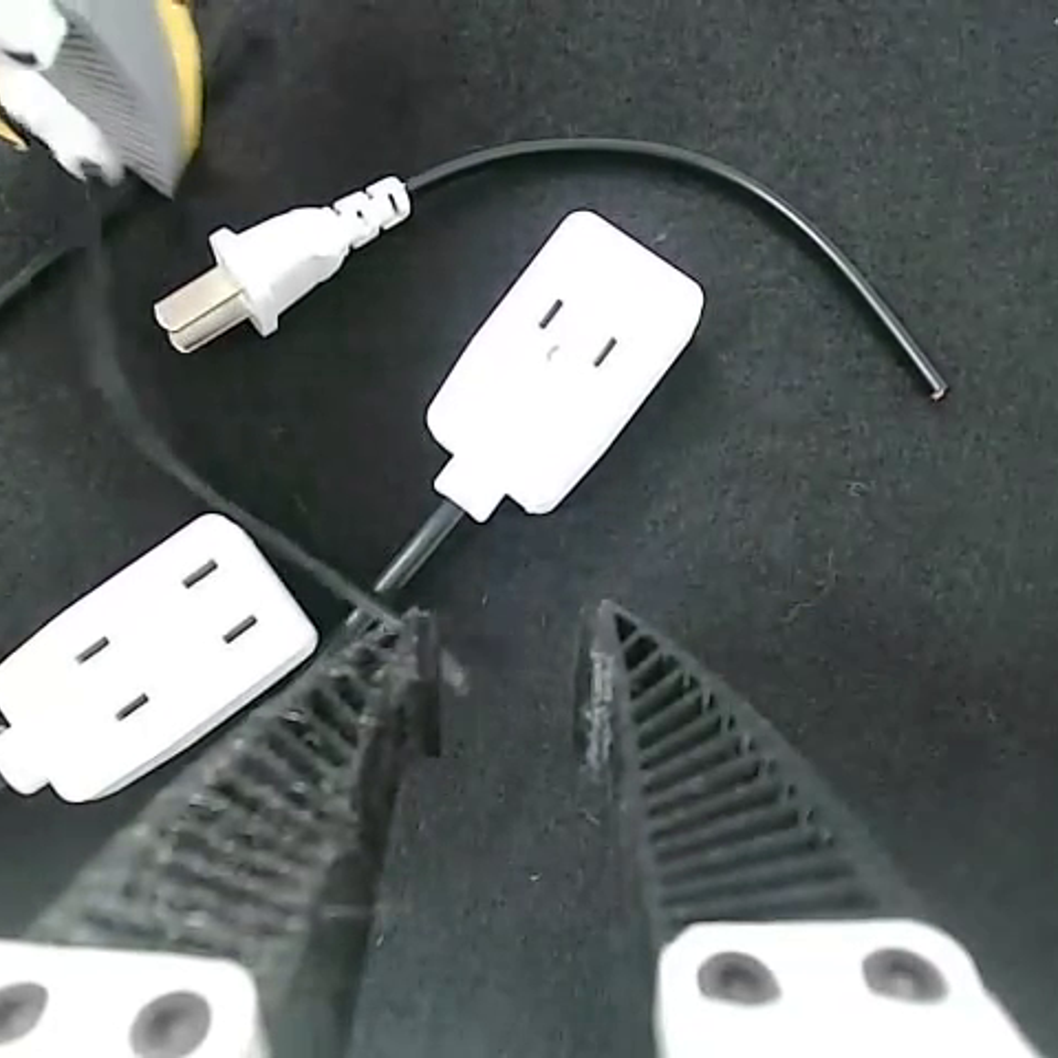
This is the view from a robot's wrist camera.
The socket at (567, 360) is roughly 31 millimeters across.
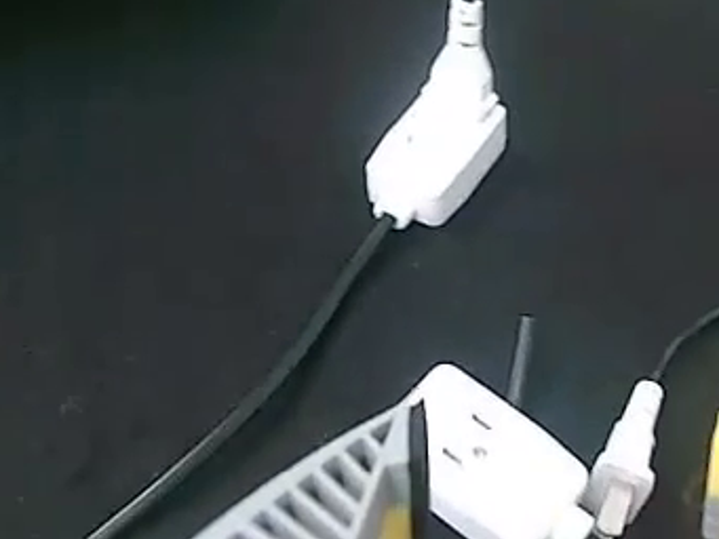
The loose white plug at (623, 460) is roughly 13 millimeters across.
